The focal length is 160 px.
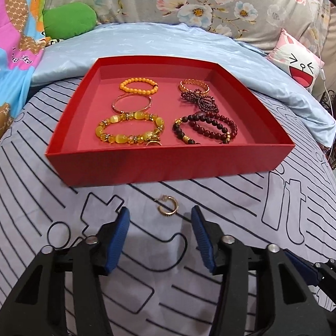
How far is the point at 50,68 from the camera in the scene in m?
0.22

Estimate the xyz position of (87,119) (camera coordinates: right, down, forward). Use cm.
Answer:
(-10.7, -6.5, 18.5)

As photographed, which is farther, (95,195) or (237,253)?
(95,195)

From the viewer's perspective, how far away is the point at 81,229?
11.2 cm

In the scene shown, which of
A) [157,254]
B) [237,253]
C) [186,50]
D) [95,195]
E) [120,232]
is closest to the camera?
[237,253]

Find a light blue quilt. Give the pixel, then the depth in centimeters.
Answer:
(159, 41), 37.8 centimeters

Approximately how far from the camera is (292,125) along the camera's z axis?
268 mm

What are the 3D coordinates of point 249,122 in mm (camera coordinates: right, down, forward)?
(124, -68, 211)

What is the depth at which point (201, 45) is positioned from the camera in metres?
0.43

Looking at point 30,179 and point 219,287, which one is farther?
point 30,179

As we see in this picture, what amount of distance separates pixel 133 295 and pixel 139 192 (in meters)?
0.09

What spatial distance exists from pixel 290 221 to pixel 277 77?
58.5cm

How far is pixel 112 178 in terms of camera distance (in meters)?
0.13

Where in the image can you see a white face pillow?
(301,67)

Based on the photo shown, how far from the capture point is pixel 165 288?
0.10m

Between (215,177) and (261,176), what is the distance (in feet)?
0.21

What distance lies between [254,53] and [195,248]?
3.529ft

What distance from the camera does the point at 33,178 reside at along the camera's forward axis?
12.7 cm

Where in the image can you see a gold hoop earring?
(167, 206)

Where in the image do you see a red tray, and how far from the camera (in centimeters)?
(172,165), 12.7 centimeters

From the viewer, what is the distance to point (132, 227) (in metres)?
0.12
